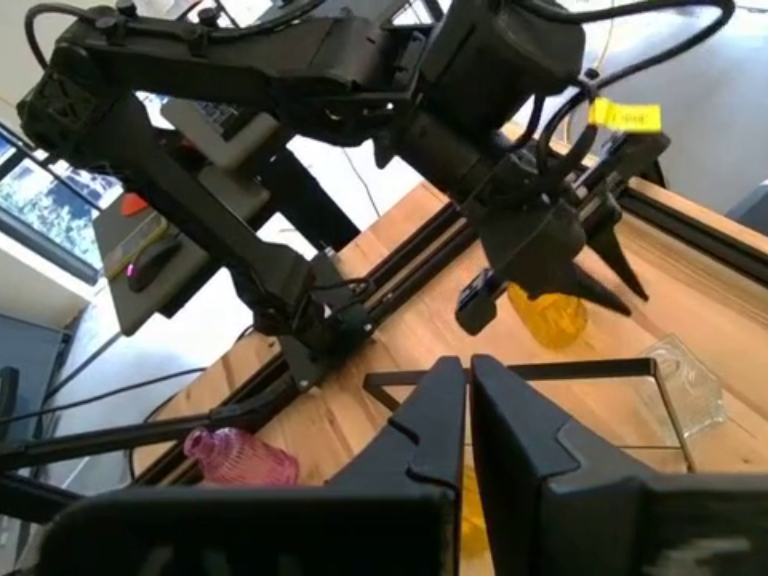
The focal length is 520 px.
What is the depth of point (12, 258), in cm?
300.2
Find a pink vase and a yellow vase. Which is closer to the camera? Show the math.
Pink vase: pixel (239, 461), depth ≈ 54.8 cm
Yellow vase: pixel (552, 314), depth ≈ 49.7 cm
Comparison: 49.7 < 54.8
Closer to the camera: yellow vase
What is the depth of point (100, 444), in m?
0.583
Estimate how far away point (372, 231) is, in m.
0.803
